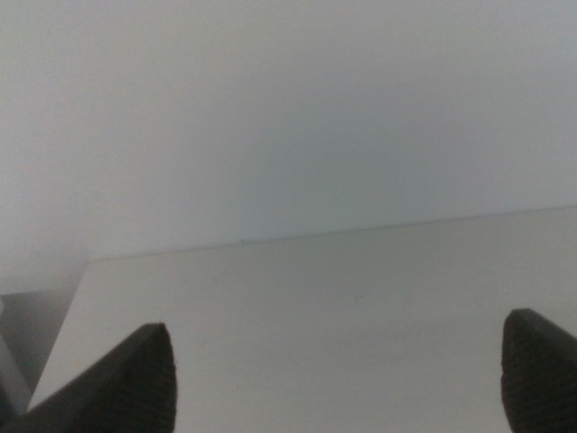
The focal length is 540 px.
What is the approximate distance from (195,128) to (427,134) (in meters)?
0.252

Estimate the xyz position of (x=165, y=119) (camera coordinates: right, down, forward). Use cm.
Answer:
(-12.8, -10.1, 58.1)

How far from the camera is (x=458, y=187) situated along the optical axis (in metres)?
0.630

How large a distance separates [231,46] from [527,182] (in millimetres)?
371

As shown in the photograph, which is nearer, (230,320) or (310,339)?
(310,339)

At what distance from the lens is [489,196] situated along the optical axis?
2.095 ft

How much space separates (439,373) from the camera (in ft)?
1.500

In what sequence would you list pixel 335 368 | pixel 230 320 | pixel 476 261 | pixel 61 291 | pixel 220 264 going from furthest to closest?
pixel 61 291
pixel 220 264
pixel 476 261
pixel 230 320
pixel 335 368

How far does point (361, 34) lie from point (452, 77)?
10.7 cm

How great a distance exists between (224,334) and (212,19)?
305 millimetres

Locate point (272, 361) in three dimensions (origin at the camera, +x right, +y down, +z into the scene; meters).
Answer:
(-0.014, 0.130, 0.490)

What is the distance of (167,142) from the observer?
23.33 inches

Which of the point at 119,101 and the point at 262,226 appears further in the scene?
the point at 262,226

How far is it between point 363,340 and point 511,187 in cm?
27.9

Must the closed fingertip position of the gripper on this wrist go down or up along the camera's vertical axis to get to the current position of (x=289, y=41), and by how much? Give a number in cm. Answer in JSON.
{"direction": "up", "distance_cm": 20.6}

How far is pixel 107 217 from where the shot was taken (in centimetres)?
63.3

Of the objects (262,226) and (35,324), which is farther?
(35,324)

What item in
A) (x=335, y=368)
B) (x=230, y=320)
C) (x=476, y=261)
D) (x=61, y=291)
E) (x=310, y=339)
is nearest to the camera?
(x=335, y=368)

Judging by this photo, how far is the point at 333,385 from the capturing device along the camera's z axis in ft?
1.490

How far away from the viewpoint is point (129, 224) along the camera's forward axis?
25.14 inches

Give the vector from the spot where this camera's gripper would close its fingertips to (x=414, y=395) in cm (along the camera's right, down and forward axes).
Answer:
(8.9, 11.3, 31.6)

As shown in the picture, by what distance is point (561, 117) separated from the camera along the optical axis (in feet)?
1.922

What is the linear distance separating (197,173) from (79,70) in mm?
153

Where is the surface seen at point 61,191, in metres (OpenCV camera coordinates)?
(-0.247, -0.027, 0.617)

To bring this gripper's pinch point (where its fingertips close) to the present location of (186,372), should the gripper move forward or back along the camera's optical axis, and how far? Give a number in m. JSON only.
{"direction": "forward", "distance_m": 0.370}

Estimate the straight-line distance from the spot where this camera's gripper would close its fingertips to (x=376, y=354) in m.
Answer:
0.382

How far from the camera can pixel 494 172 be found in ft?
2.038
